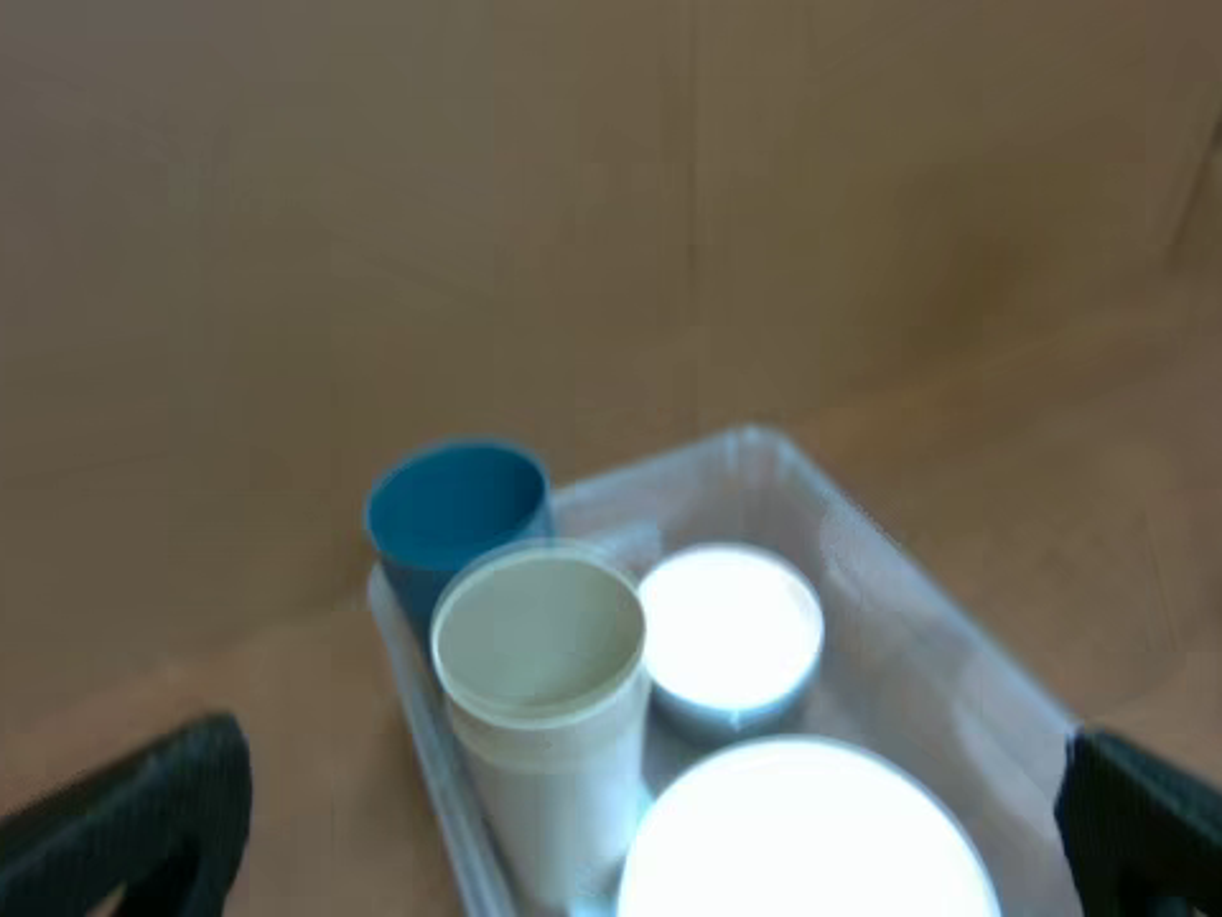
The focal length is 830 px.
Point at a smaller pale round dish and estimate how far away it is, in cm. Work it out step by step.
Location: (734, 607)
Edge pixels: (724, 542), (745, 735)
Span in pixels = √((745 − 724)² + (735 − 542)²) = 194 px
True span ≈ 12.6 cm
Depth = focal length × true span / span in pixels = 830 × 12.6 / 194 = 53.9 cm
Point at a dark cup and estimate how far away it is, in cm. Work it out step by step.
Location: (456, 505)
Edge pixels: (388, 574), (526, 453)
Span in pixels = √((526 − 388)² + (574 − 453)²) = 184 px
True span ≈ 9.5 cm
Depth = focal length × true span / span in pixels = 830 × 9.5 / 184 = 42.9 cm
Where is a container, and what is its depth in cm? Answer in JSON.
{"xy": [920, 696], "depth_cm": 48.0}
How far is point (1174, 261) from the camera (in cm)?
98.7
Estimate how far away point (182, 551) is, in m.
0.561
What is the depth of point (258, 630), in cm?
60.7
